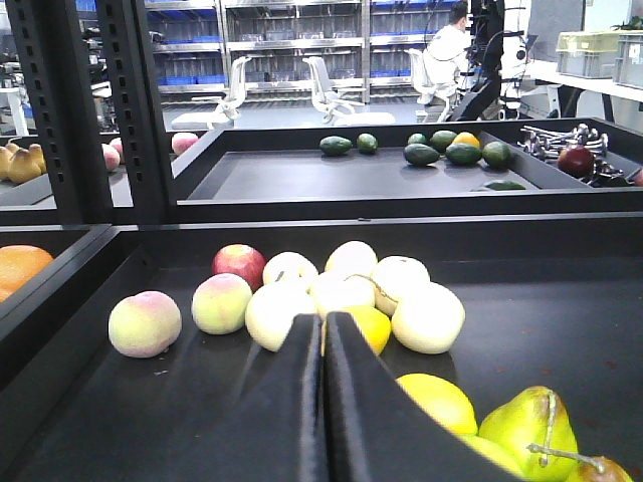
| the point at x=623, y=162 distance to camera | 1303 millimetres |
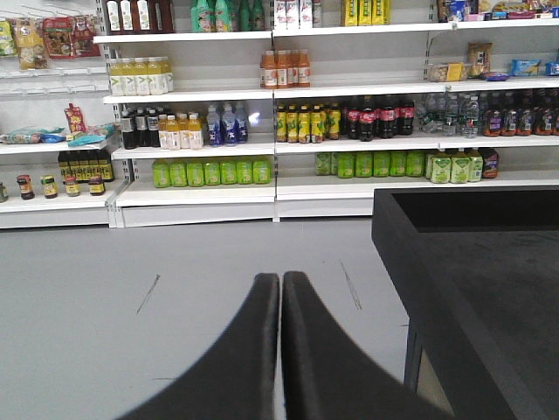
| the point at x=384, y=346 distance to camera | 1440 millimetres |
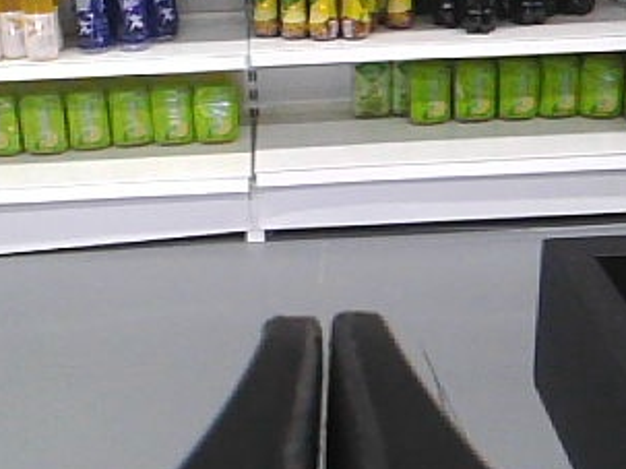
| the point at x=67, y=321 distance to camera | 1941 millimetres |
